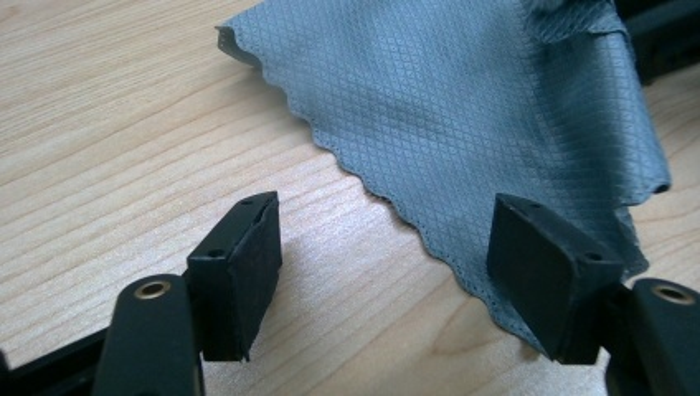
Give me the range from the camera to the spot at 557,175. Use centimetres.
About 10.1cm.
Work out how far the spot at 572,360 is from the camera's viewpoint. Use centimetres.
About 6.7cm.
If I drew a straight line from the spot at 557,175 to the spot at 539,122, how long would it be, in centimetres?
About 1.9cm.
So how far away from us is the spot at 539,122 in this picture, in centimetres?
About 11.0cm.
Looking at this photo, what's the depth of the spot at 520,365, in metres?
About 0.093m.
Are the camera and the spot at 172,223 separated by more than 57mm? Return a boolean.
True
